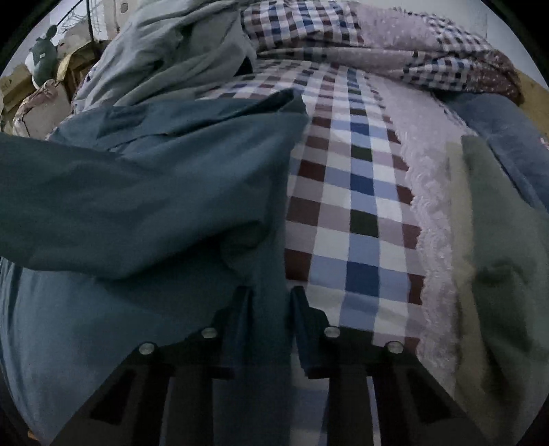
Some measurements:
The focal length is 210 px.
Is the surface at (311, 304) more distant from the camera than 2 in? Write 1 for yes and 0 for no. 1
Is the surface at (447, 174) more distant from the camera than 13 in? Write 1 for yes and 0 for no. 0
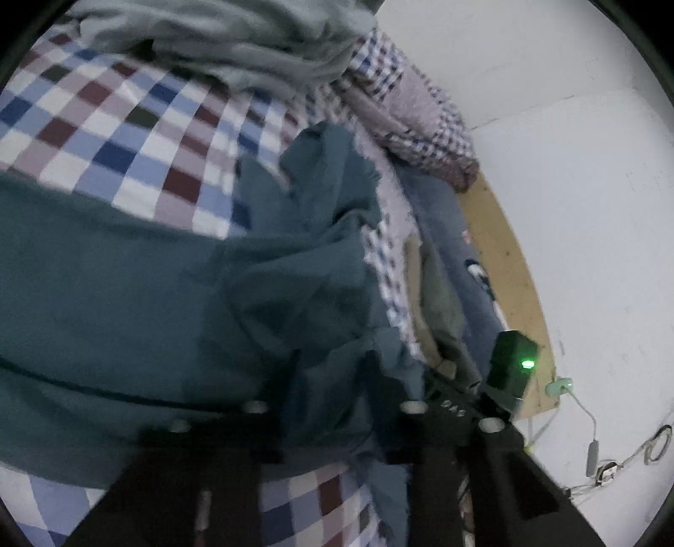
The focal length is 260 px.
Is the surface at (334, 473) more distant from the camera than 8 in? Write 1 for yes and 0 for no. 0
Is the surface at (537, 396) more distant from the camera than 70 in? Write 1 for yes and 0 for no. 0
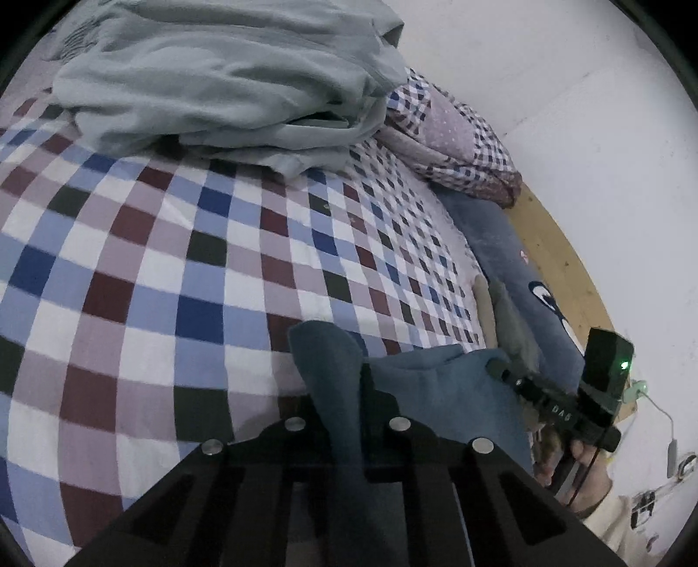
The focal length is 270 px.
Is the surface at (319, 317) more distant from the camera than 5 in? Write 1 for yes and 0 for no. 1
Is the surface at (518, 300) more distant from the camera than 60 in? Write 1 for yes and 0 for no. 0
